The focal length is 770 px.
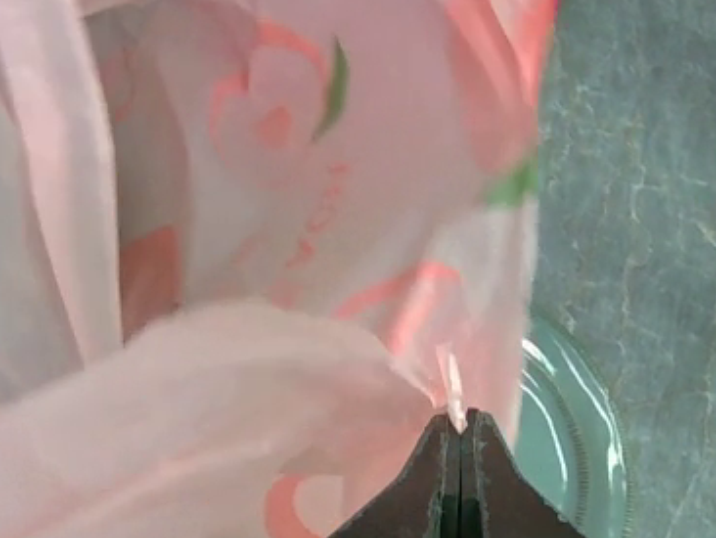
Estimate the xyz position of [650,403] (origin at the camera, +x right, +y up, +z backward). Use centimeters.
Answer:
(18.2, -8.4, -45.4)

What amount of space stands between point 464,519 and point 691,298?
0.449 meters

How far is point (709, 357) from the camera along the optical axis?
18.78 inches

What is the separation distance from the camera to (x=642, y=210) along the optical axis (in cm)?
50.7

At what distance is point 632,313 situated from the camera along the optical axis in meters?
0.475

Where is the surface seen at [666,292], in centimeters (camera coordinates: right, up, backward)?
(20.4, -1.5, -48.7)

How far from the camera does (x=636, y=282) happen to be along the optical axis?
485 millimetres

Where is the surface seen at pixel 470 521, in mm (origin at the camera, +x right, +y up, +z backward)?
(14, -32, -94)

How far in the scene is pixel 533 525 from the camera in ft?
0.290

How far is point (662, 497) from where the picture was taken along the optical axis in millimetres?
433

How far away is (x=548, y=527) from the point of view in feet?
0.287

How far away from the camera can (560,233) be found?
48.4 centimetres

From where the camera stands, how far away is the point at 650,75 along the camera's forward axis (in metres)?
0.555
